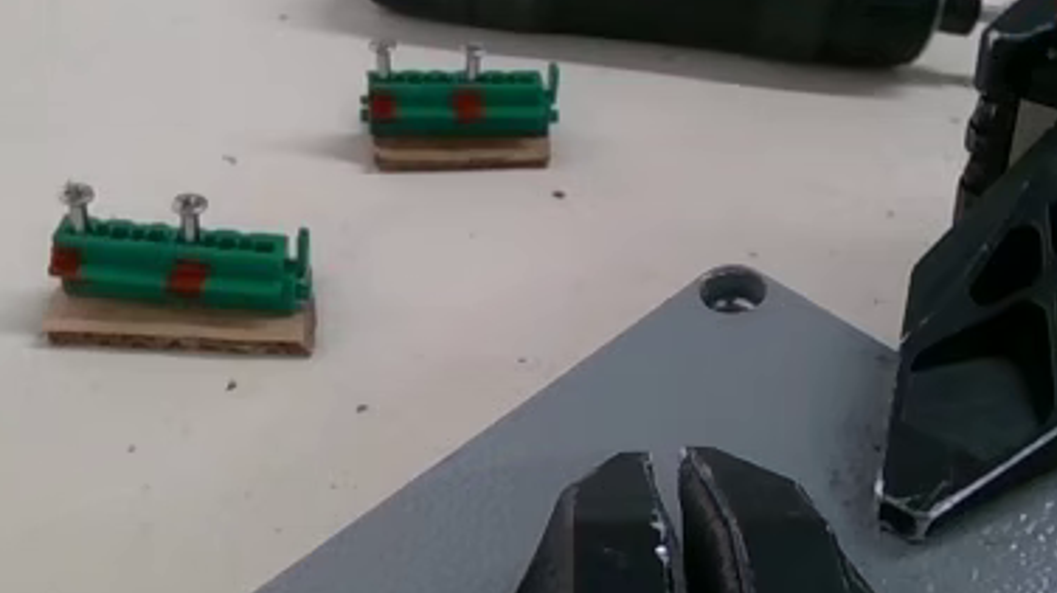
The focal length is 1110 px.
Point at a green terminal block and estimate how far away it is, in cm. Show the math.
Location: (125, 259)
Edge pixels: (54, 238), (306, 260)
Apparent span = √((306 - 54)² + (260 - 238)²) = 253 px
Actual span ≈ 4.7 cm
Depth = focal length × actual span / apparent span = 1110 × 4.7 / 253 = 20.6 cm
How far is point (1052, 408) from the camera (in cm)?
11.3
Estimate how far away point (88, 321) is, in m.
0.213
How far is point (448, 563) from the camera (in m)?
0.110
